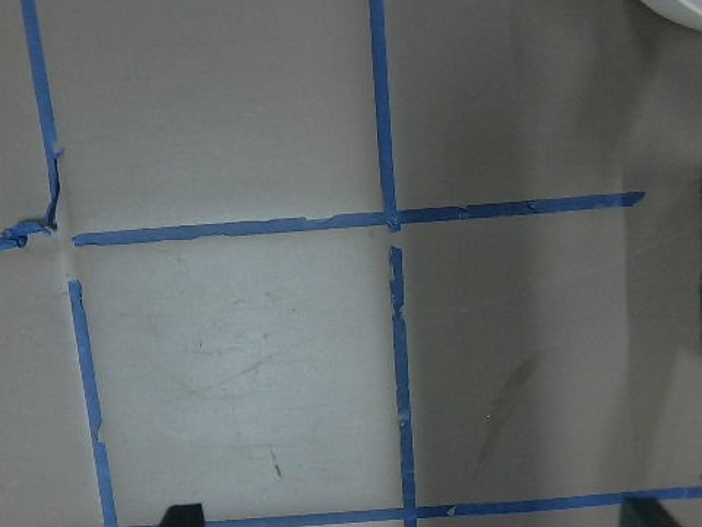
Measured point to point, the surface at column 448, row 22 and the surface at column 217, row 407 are 33.1 centimetres apart.
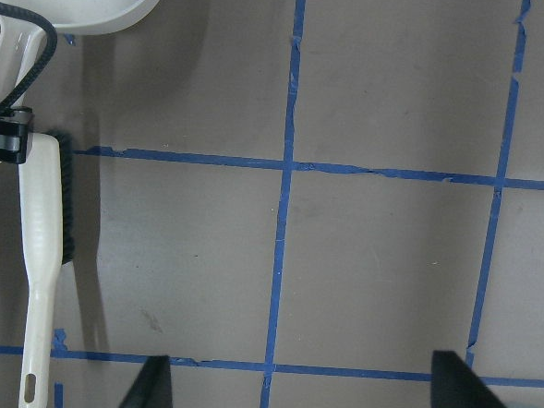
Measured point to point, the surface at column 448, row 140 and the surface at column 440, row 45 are 10.1 centimetres apart.
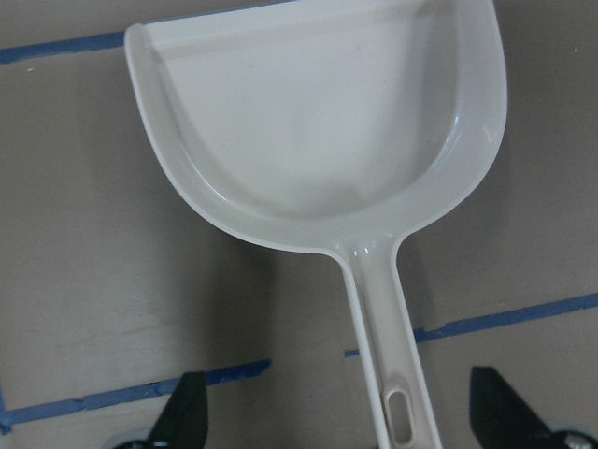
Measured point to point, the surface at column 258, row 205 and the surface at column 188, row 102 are 8.2 centimetres apart.
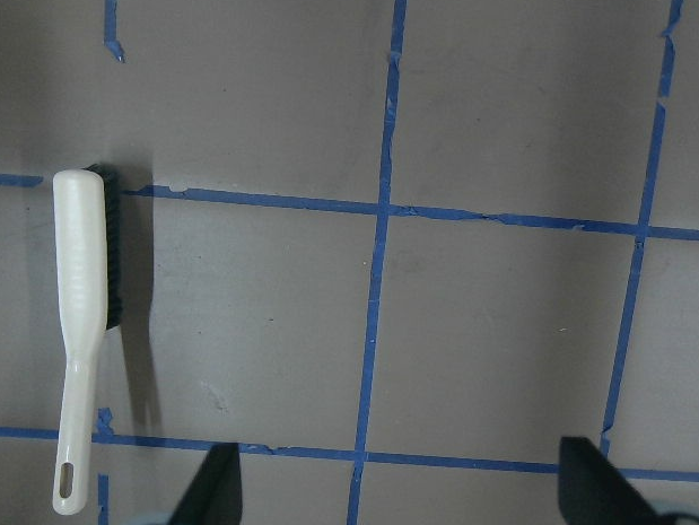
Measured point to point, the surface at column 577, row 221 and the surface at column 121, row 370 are 44.3 centimetres apart.
